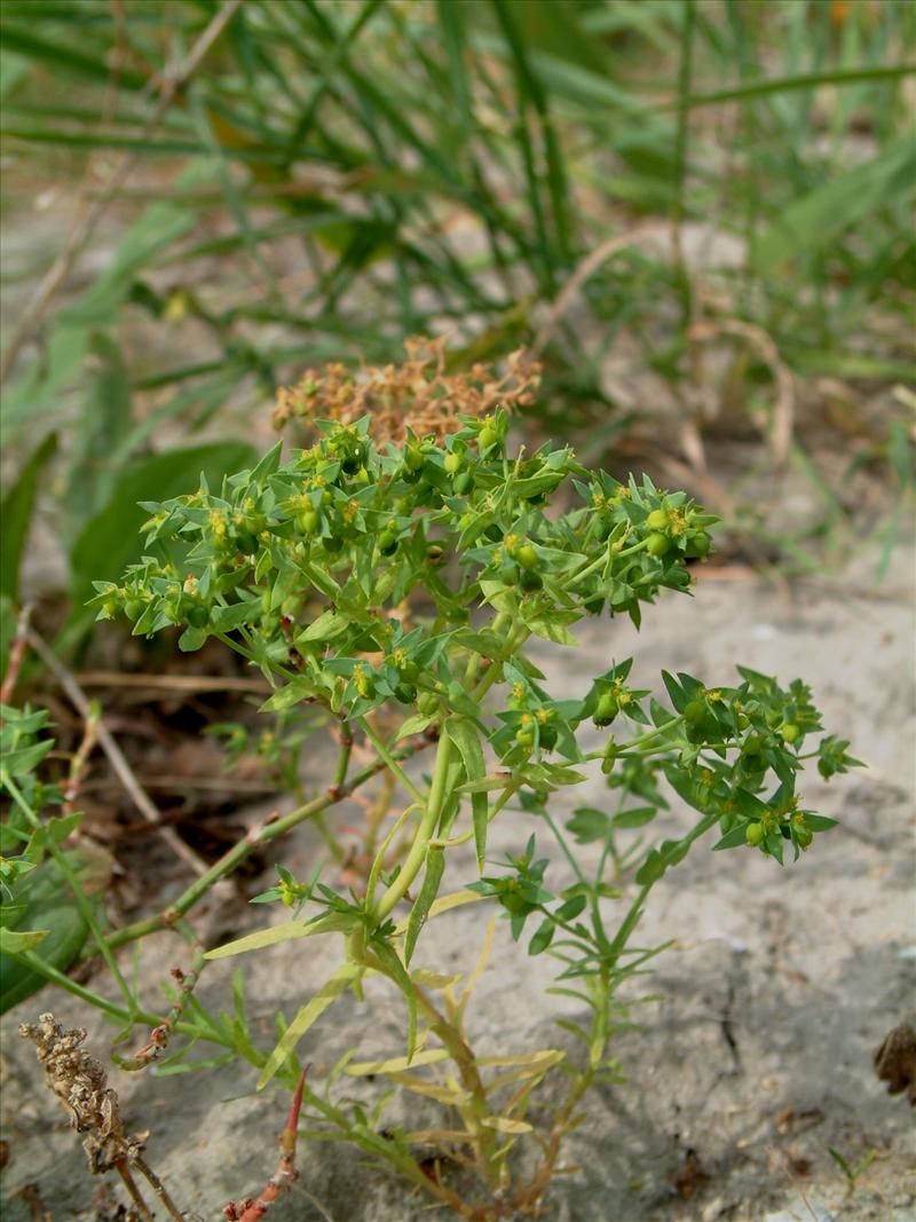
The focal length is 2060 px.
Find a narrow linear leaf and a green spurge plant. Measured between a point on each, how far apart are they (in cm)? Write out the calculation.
Narrow linear leaf: at (474, 773), depth: about 25.7 cm
Green spurge plant: at (463, 687), depth: about 26.6 cm
Offset in the image plane: about 1.1 cm
Depth offset = 26.6 - 25.7 = 0.9 cm
Total distance = sqrt(offset in the image plane^2 + depth offset^2) = sqrt(1.1^2 + 0.9^2) = 1.4 cm
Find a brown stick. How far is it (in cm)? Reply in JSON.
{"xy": [113, 754], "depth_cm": 37.3}
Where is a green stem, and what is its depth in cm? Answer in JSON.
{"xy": [250, 850], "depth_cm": 29.8}
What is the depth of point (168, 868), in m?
0.37
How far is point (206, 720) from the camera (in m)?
0.41
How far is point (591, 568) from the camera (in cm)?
25.3
